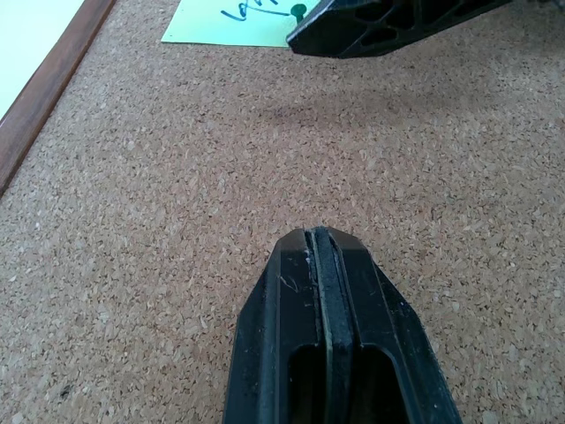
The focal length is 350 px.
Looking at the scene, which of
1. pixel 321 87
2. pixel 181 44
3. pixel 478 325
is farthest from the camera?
pixel 181 44

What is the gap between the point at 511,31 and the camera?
137 millimetres

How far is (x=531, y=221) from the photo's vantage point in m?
0.101

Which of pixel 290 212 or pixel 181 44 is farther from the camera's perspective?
pixel 181 44

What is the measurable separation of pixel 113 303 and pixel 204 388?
0.128 feet

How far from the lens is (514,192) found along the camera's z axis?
0.106 m

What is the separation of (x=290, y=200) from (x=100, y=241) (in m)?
0.066

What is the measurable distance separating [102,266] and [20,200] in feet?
0.161

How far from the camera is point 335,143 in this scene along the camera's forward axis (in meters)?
0.123

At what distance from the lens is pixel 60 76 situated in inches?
6.27

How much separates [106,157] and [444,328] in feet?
0.425

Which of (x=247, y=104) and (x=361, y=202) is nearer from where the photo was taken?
(x=361, y=202)

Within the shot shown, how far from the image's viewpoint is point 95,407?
0.303 feet

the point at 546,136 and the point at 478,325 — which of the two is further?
the point at 546,136

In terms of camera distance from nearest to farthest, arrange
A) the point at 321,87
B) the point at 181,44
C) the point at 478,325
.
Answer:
the point at 478,325
the point at 321,87
the point at 181,44

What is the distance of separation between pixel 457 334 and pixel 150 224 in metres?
0.098

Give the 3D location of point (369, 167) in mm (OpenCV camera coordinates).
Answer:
(29, -16, 117)

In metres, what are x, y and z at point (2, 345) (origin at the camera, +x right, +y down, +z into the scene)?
(-0.085, 0.040, 0.103)

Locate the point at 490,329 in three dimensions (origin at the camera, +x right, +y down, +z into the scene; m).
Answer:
(0.054, 0.030, 0.089)

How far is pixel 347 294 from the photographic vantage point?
6.8 cm

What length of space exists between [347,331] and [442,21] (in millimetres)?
102

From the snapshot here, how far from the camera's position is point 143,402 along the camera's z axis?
9.1 cm

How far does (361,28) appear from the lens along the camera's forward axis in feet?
0.366
